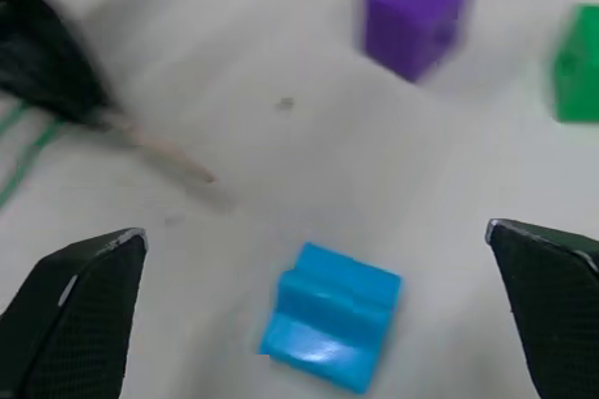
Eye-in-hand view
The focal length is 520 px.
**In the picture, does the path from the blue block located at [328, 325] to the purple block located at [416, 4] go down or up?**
Up

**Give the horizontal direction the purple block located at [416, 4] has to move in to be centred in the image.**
Left

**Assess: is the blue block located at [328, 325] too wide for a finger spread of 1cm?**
Yes

